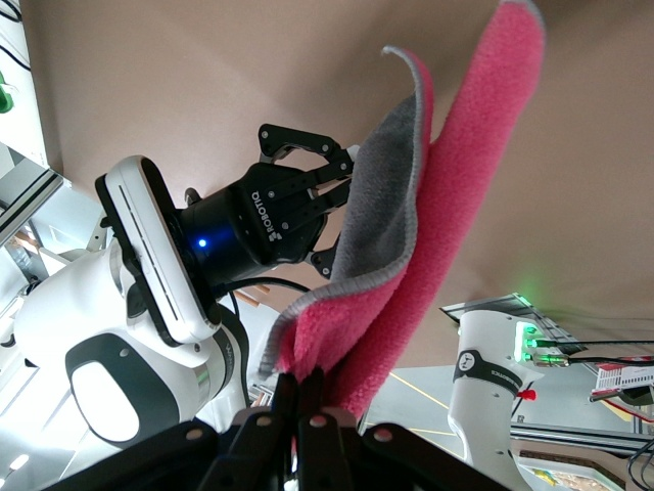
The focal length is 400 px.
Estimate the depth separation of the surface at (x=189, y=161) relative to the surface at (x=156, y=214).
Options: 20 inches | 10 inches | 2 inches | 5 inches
20 inches
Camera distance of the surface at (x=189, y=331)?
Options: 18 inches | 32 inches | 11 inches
11 inches
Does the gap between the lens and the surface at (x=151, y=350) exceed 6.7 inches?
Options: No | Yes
Yes
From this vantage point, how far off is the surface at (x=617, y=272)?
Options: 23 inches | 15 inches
23 inches
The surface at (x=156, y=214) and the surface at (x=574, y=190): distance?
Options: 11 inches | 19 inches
19 inches
